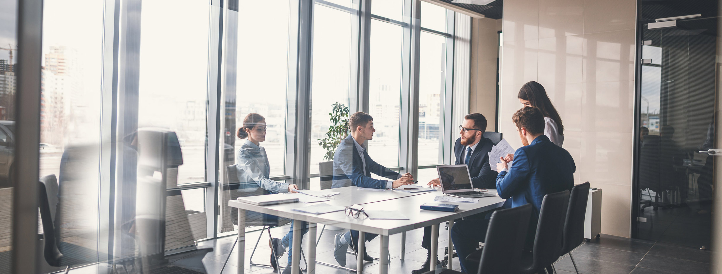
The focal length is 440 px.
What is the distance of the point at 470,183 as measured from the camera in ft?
11.5

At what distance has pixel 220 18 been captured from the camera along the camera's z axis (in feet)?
9.62

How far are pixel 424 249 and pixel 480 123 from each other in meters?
1.51

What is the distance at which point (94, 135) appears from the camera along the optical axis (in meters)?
2.03

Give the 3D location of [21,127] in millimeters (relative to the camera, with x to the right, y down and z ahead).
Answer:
(-1158, -32, 1480)

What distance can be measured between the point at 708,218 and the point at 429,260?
10.5 ft

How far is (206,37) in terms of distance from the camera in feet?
8.92

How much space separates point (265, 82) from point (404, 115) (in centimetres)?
315

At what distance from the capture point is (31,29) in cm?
151

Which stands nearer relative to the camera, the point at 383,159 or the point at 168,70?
the point at 168,70

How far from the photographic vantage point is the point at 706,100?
186 inches

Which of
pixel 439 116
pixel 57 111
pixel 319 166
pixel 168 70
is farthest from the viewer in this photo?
pixel 439 116

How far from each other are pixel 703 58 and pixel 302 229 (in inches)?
185

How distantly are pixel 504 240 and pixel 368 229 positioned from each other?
668mm

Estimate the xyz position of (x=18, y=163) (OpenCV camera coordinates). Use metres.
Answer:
(-1.16, 0.09, 1.48)

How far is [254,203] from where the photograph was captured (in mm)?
2715

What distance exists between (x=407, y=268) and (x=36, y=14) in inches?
128

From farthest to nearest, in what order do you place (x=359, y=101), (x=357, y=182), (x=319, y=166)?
(x=359, y=101) > (x=319, y=166) > (x=357, y=182)

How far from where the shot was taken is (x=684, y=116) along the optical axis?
4.91m

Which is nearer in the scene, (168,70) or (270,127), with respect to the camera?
(168,70)

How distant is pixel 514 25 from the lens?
612cm

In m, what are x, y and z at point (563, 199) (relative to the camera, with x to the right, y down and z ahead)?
(1.23, 0.38, 2.66)
